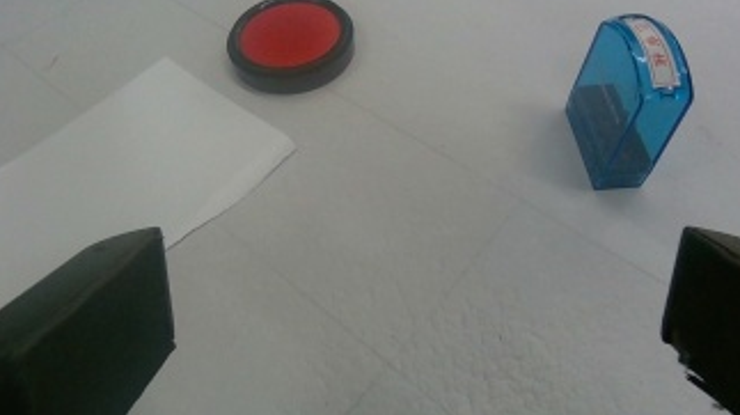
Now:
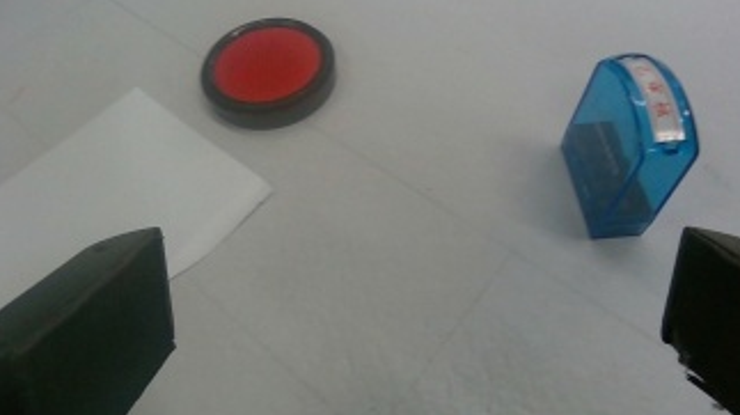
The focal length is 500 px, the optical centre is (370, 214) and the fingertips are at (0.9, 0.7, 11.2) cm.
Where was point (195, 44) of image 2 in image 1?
[221, 20]
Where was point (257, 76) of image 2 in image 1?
[281, 45]
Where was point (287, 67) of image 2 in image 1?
[309, 38]
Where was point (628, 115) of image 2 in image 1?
[628, 71]
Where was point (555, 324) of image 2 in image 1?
[561, 263]
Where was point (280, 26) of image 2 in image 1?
[302, 1]
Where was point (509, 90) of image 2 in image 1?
[517, 61]
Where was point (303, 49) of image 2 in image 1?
[324, 22]
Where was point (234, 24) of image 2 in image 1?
out of view
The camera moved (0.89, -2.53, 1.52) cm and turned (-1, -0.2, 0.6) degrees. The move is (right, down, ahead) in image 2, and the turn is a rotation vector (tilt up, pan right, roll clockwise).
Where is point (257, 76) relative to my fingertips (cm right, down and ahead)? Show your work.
Match in image 1: (281, 45)
Lens distortion: small
With the camera's turn undone = (281, 45) rotated by (1, 0.2, -0.6) degrees = (280, 36)
Disparity in y = 36 − 76 = -40 px
Pixels from centre = 36 − 214 = -178 px
Depth = (focal length × move down − pixels from centre × move ahead) / disparity = (500 × (-2.53) − (-178) × 1.52) / (-40) = (-1265 − (-270.56)) / (-40) = -994.44 / (-40) = 24.9 cm
Right of the camera = (x − centre x) × depth / focal length = (257 − 370) × 24.9 / 500 = -5.6 cm
Down from the camera = (y − centre y) × depth / focal length = (76 − 214) × 24.9 / 500 = -6.9 cm
Offset = (right, down, depth) − fingertips = (-5.6, -6.9, 24.9) − (0.9, 0.7, 11.2) = (-6.5, -7.6, 13.7) cm
If I closed now, would that point be between the fingertips? no
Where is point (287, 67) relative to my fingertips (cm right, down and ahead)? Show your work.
Match in image 1: (309, 38)
Lens distortion: small
With the camera's turn undone = (309, 38) rotated by (1, 0.2, -0.6) degrees = (308, 29)
Disparity in y = 29 − 67 = -38 px
Pixels from centre = 29 − 214 = -185 px
Depth = (focal length × move down − pixels from centre × move ahead) / disparity = (500 × (-2.53) − (-185) × 1.52) / (-38) = (-1265 − (-281.2)) / (-38) = -983.8 / (-38) = 25.9 cm
Right of the camera = (x − centre x) × depth / focal length = (287 − 370) × 25.9 / 500 = -4.3 cm
Down from the camera = (y − centre y) × depth / focal length = (67 − 214) × 25.9 / 500 = -7.6 cm
Offset = (right, down, depth) − fingertips = (-4.3, -7.6, 25.9) − (0.9, 0.7, 11.2) = (-5.2, -8.3, 14.7) cm
If I closed now, would that point be between the fingertips? no
